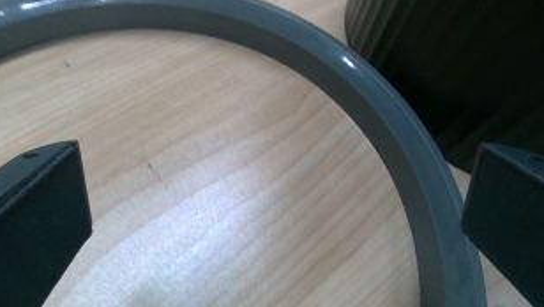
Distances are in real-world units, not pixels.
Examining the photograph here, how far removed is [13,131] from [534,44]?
0.205m

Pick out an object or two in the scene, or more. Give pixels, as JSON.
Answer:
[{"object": "grey ring", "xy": [400, 142]}]

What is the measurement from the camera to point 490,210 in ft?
0.288

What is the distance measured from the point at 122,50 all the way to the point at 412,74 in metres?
0.143

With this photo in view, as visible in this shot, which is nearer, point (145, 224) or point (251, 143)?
point (145, 224)

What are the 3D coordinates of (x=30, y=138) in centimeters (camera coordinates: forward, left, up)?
(16.1, 10.5, 0.7)

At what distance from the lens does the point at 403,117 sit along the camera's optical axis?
0.584 ft

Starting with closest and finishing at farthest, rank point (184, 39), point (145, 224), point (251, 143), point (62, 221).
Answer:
point (62, 221), point (145, 224), point (251, 143), point (184, 39)

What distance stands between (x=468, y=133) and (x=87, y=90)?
17.6 cm

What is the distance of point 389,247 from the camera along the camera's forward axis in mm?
164

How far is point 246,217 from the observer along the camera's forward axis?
0.160m

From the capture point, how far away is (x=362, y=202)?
17.3cm

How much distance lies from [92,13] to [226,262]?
14.0 cm

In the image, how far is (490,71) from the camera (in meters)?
0.151

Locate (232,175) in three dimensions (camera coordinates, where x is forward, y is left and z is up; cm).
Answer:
(16.9, 1.8, -1.0)

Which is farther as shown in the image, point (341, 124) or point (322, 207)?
point (341, 124)

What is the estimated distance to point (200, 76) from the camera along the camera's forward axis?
19.4cm

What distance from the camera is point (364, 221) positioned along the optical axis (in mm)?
168
